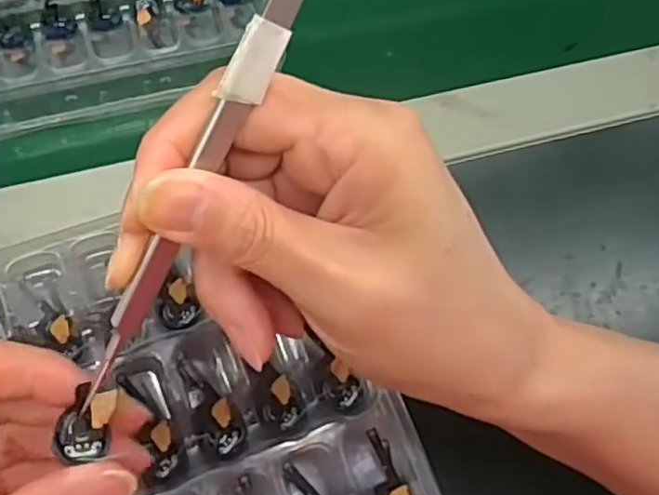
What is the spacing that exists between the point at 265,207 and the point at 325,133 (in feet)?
0.077

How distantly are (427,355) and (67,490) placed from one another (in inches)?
4.02

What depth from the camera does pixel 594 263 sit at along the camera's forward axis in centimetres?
40.4

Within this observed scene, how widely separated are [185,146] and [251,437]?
139 millimetres

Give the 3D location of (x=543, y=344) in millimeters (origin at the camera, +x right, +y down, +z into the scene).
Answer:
(58, 25, 212)

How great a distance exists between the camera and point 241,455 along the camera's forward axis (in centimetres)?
26.8

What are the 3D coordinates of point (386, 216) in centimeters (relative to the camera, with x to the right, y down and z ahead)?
(1.3, -0.8, 17.8)

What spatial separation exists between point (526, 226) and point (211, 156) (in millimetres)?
273

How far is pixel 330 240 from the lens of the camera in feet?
0.584

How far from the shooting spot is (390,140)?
17.4cm

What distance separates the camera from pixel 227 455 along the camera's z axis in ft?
0.878

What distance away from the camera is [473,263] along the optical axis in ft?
0.615

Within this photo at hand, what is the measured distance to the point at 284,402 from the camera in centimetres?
27.7

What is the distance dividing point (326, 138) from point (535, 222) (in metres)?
0.262

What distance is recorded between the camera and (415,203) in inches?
6.96

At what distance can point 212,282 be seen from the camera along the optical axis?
18.6 centimetres

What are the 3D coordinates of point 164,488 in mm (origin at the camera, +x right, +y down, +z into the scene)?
(-61, 86, 259)
